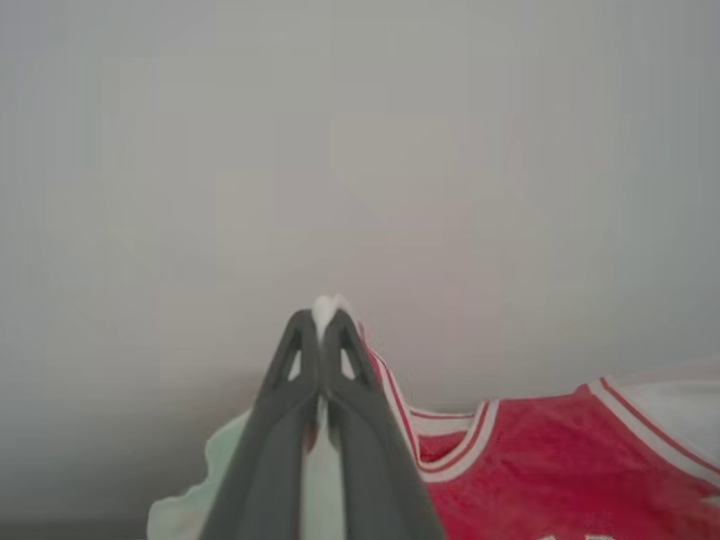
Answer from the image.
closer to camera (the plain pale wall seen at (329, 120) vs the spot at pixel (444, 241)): The plain pale wall seen at (329, 120).
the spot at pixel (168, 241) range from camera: 25.8 cm.
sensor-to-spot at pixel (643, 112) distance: 27.8 cm.
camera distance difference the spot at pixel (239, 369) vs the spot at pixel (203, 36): 14.0 cm.
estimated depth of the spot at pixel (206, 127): 22.6 cm.
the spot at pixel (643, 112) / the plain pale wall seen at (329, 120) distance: 19.6 cm.
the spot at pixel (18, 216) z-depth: 22.8 cm.
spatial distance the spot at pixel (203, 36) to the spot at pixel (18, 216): 14.4 cm.
